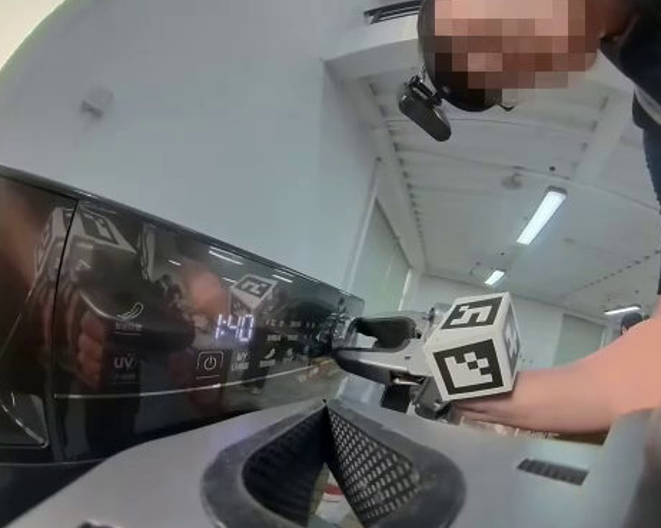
which one is more distant the point at (x=384, y=182) or the point at (x=205, y=128) The point at (x=384, y=182).
camera to the point at (x=292, y=103) distance pls 114cm.
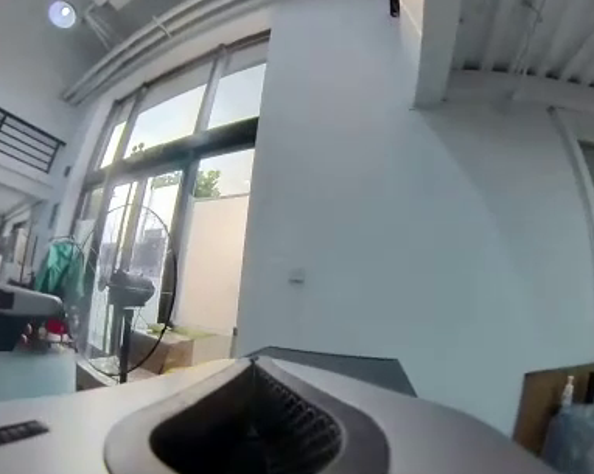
which one is more distant the point at (x=154, y=188) or the point at (x=454, y=131) The point at (x=154, y=188).
camera to the point at (x=286, y=174) distance pls 166cm.
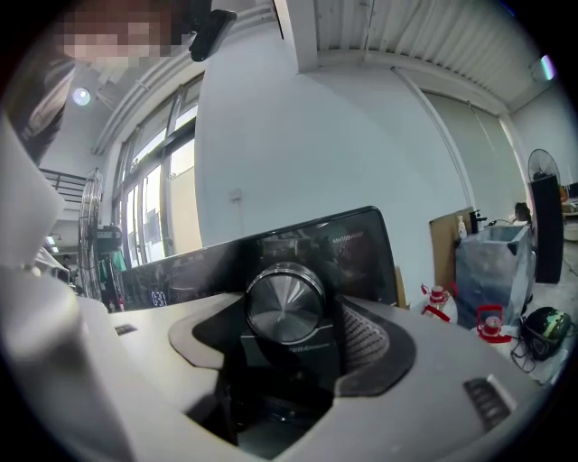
which one is more distant the point at (x=292, y=341) or the point at (x=207, y=272) The point at (x=207, y=272).
camera to the point at (x=280, y=292) distance pls 9cm.
